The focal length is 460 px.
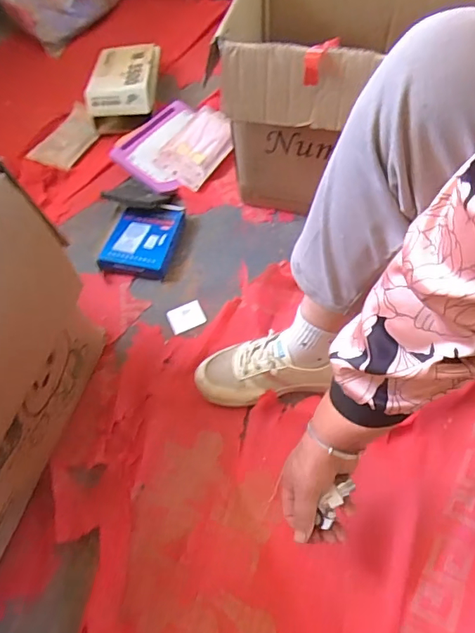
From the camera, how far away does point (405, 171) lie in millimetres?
348

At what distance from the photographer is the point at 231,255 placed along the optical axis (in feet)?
2.739

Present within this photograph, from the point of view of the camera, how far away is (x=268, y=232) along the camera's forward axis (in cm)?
84.9

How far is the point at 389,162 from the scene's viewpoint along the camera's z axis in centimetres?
34.8

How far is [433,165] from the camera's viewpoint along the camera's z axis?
1.110 ft

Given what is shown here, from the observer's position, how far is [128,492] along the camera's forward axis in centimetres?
62.0

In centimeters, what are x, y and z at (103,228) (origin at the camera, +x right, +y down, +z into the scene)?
(-26.2, -17.3, 89.4)

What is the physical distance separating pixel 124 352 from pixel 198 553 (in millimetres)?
310

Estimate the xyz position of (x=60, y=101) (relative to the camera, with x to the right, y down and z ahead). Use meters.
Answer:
(-0.504, -0.615, 1.302)

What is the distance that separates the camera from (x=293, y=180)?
0.765 metres

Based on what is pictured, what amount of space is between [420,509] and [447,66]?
0.501m

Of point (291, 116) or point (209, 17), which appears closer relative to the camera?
point (291, 116)

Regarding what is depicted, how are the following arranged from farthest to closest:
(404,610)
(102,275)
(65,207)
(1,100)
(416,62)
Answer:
(1,100) > (65,207) > (102,275) > (404,610) > (416,62)

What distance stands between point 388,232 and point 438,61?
13.3 cm

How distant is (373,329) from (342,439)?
5.08 inches

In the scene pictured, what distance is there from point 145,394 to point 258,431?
18.0 cm

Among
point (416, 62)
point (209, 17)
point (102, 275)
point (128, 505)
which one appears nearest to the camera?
point (416, 62)

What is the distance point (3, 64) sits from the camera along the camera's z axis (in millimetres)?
1199

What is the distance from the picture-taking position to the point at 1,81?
1.165m

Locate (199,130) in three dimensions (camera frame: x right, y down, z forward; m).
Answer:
(-0.078, -0.381, 0.933)

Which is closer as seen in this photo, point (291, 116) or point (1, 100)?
point (291, 116)

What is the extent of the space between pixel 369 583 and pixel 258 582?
0.134 metres

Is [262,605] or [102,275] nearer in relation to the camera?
[262,605]
